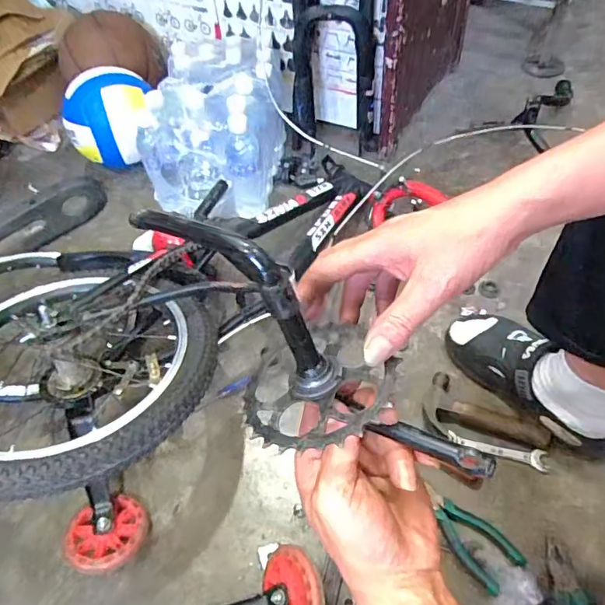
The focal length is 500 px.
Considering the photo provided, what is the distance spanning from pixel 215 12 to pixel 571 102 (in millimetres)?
806

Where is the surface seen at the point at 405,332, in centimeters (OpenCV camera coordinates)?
(6.4, 1.9, 31.0)

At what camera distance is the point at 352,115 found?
116.3cm

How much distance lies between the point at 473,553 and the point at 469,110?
0.980 meters

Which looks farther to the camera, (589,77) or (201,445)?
(589,77)

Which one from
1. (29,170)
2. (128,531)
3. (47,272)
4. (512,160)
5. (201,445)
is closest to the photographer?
(128,531)

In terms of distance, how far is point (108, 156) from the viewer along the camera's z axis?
1.033 meters

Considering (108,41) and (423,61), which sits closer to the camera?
(108,41)

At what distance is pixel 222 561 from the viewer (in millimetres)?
645

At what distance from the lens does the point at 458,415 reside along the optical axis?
0.715 m

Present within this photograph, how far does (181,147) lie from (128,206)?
0.228 m

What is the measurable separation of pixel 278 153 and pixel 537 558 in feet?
2.997

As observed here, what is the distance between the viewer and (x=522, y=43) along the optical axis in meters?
1.398

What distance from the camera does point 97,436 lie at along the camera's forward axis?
1.770 ft

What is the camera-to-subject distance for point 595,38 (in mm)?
1352

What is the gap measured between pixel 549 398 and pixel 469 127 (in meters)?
0.724

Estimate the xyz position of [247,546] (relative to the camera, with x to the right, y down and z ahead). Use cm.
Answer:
(-7.1, 31.8, 65.2)

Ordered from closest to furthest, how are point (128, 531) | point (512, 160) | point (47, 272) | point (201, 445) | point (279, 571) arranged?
point (279, 571), point (128, 531), point (201, 445), point (47, 272), point (512, 160)

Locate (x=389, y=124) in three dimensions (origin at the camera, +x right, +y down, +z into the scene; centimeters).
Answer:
(17.9, -36.5, 102.1)

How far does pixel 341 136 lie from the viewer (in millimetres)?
1145

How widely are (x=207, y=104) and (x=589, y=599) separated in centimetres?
92.3

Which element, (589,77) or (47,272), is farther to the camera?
(589,77)

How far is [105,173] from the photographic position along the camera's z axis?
44.05 inches
